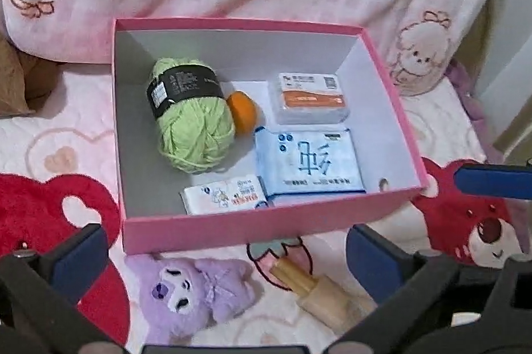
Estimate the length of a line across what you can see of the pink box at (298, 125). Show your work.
True size ≈ 30.5 cm
Endpoints: (116, 137), (406, 119)
Size in pixels = √((406 - 116)² + (137 - 119)²) = 291 px
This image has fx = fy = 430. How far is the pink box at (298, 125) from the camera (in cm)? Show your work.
Distance from the camera = focal length × true size / size in pixels = 430 × 30.5 / 291 = 45.1 cm
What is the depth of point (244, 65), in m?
0.49
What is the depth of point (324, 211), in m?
0.36
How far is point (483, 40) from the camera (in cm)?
75.9
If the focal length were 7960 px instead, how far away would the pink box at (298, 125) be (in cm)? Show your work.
Distance from the camera = focal length × true size / size in pixels = 7960 × 30.5 / 291 = 834.3 cm
